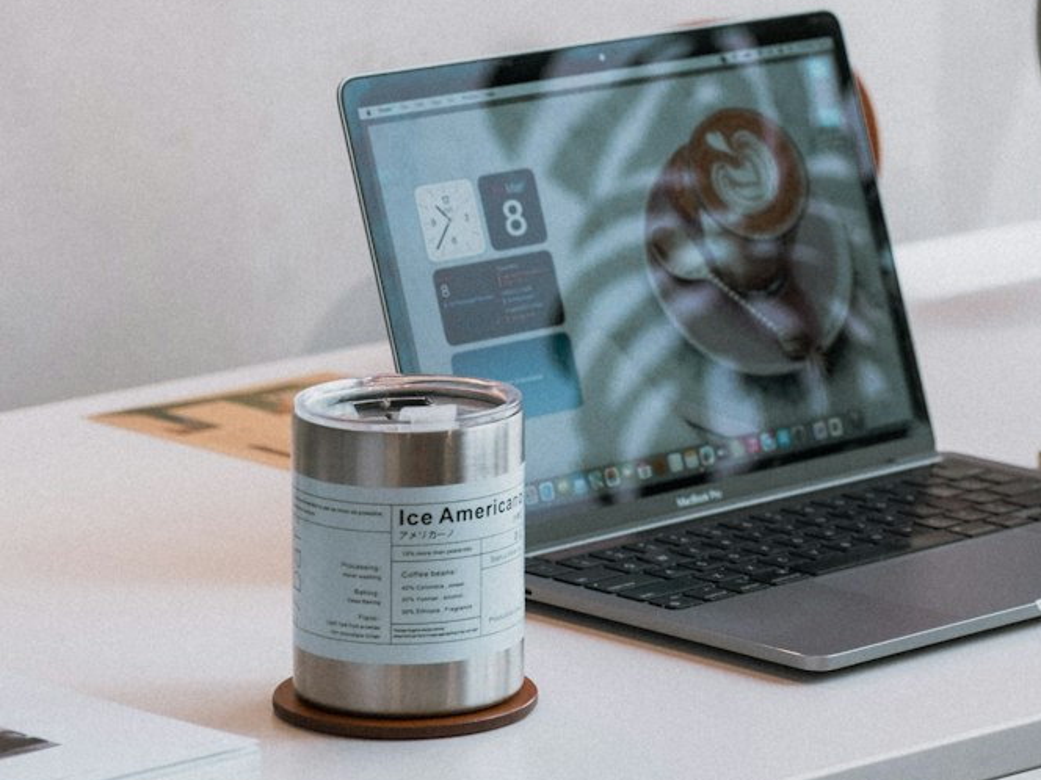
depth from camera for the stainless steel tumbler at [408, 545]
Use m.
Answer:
Roughly 1.680 m
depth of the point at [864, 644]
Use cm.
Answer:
Roughly 177.1 cm
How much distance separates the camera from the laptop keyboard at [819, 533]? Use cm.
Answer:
Roughly 191.3 cm
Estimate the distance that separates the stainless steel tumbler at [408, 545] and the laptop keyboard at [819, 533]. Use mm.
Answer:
Roughly 276 mm
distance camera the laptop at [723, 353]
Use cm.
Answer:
Roughly 198.2 cm
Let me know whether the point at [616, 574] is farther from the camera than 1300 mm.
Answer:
Yes
